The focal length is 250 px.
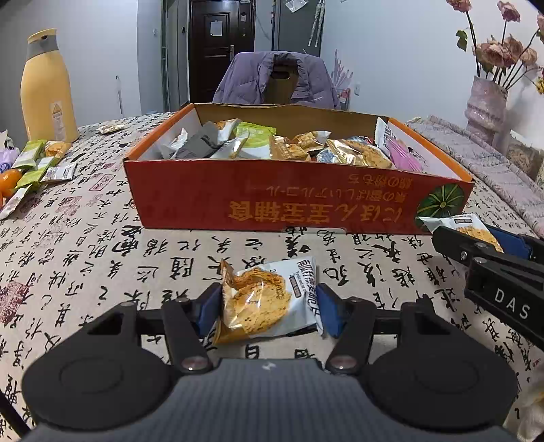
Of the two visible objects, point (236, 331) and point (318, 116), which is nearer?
point (236, 331)

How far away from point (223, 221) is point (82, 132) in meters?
0.616

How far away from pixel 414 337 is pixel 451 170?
0.241 metres

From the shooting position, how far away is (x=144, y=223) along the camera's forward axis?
0.214 meters

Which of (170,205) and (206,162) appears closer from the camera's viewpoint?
(206,162)

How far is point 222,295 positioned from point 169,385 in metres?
0.092

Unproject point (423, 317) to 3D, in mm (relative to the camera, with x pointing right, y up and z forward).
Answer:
(59, -35, 80)

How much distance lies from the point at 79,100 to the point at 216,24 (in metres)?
2.745

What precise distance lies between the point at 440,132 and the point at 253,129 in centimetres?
65.3

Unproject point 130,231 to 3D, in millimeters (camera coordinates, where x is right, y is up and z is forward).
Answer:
(-131, -5, 214)

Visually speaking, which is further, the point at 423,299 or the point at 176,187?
the point at 176,187

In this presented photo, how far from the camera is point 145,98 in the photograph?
2313mm

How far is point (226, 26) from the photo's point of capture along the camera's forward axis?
3.349m

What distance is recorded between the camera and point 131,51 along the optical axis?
1.827 m

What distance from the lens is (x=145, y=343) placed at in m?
0.132

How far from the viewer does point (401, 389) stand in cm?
4.4

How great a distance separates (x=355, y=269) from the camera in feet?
0.629

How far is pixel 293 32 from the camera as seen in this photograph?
2276 millimetres

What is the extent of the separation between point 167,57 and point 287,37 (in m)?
1.716

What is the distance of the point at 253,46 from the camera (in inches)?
144.03

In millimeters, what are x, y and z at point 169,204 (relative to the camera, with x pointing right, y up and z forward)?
(-84, 18, 201)

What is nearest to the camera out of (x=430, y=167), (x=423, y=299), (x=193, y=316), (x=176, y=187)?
(x=193, y=316)

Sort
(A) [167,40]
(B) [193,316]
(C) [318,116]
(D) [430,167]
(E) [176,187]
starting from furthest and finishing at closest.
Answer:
(A) [167,40]
(C) [318,116]
(D) [430,167]
(E) [176,187]
(B) [193,316]
